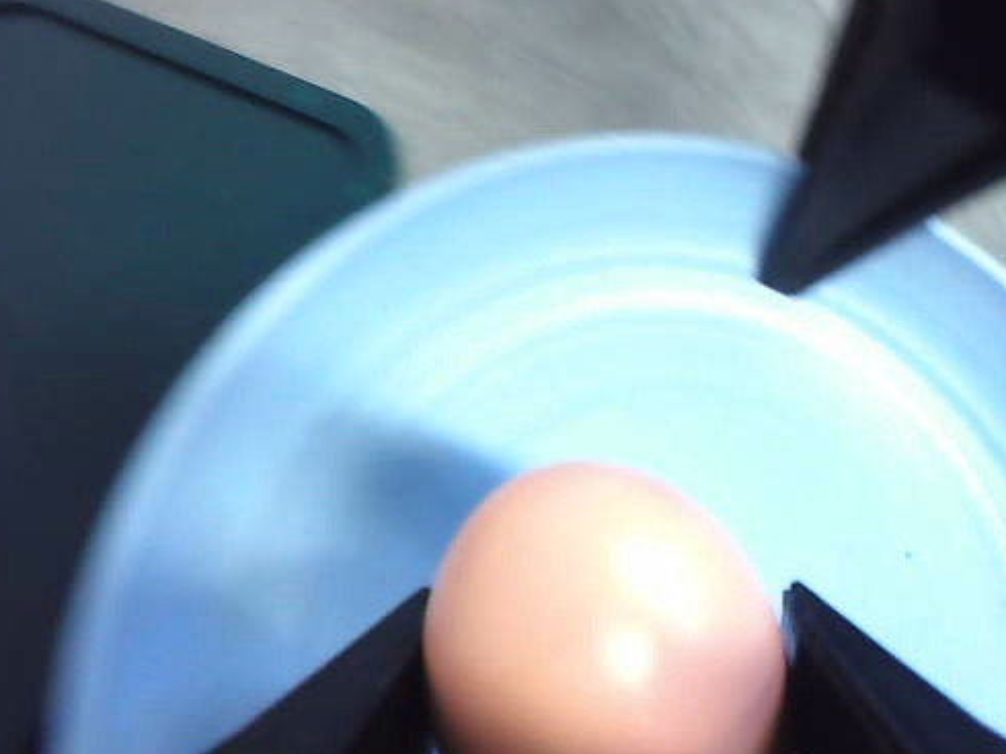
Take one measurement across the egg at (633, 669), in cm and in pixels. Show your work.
Physical span ≈ 4.1 cm
Opposite edges: (428, 674), (785, 667)
Span in pixels = √((785 - 428)² + (674 - 667)²) = 357 px
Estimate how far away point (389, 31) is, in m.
0.329
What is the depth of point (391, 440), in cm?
20.5
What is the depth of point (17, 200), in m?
0.282
